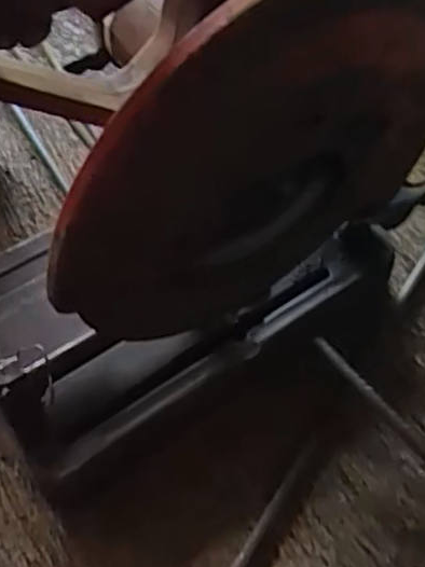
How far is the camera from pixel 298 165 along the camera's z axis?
1.542ft

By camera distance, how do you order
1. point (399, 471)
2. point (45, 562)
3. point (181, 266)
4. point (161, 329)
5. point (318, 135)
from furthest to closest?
point (399, 471) > point (45, 562) > point (161, 329) > point (181, 266) > point (318, 135)

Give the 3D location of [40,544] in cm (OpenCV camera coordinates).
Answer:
(-16.5, 24.8, 64.3)

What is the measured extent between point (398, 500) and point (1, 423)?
0.40 m

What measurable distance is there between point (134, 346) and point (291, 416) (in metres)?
0.18

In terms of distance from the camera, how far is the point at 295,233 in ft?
1.99

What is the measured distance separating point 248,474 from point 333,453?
9.1 cm

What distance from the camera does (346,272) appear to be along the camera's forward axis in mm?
739

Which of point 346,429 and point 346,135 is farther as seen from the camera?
point 346,429

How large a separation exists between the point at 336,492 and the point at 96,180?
17.98 inches

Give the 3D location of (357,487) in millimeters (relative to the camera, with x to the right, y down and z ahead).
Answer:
(145, 204, 693)

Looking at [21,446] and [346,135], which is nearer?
[346,135]

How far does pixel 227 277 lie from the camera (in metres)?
0.57

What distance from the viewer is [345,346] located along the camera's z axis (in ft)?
2.38

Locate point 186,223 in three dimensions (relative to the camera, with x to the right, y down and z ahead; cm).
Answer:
(-1.8, -4.1, 44.4)

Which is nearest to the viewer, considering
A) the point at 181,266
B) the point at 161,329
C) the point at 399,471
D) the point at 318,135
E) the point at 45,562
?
the point at 318,135

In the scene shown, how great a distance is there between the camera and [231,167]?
424mm

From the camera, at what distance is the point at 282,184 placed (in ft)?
1.59

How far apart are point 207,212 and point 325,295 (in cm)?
30.3

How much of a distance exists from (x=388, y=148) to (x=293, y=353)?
0.26 meters

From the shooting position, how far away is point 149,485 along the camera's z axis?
2.272 ft

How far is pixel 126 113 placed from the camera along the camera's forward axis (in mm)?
352

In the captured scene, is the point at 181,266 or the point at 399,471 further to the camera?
the point at 399,471
